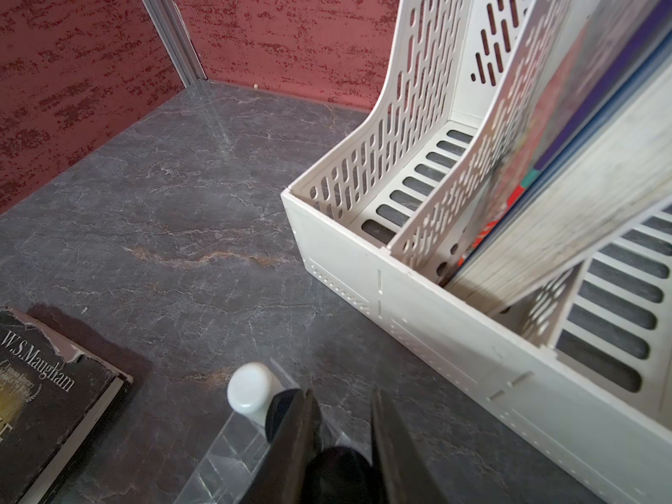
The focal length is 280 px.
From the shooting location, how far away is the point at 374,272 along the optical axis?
16.6cm

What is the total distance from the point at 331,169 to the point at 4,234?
0.409 metres

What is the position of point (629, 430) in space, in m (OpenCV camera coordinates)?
(0.107, 0.061, 0.104)

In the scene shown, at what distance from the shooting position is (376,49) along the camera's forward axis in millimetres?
362

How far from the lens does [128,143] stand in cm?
42.1

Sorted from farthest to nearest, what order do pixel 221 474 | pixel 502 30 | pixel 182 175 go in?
pixel 182 175 → pixel 502 30 → pixel 221 474

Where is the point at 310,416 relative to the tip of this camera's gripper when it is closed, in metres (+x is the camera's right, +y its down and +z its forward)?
(-0.009, -0.004, -0.013)

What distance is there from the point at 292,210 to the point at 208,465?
0.532 feet

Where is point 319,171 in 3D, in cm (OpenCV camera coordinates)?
(-1.2, -5.4, 20.3)

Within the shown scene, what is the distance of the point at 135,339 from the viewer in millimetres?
240

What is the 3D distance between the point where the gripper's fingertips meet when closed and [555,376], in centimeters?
8.8

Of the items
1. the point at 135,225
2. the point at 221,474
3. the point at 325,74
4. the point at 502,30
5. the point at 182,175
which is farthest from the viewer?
the point at 325,74

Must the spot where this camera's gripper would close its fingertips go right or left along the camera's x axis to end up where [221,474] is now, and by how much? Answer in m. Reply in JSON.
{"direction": "left", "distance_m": 0.073}

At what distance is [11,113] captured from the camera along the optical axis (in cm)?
37.9

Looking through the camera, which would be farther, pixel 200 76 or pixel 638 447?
pixel 200 76

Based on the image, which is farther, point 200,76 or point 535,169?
point 200,76

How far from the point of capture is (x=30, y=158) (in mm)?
410

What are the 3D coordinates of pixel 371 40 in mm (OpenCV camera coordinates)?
(46, -254, 357)

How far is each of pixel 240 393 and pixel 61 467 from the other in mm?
173

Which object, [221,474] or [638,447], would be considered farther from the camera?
[221,474]

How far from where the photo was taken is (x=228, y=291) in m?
0.256

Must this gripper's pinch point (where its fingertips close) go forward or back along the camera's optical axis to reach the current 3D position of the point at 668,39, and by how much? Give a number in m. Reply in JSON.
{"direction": "back", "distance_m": 0.031}

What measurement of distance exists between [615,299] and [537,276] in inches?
5.07

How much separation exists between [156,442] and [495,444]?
0.220 m

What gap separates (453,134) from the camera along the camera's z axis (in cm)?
33.5

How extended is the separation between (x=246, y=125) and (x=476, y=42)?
0.301 meters

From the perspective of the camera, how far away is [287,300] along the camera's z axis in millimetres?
243
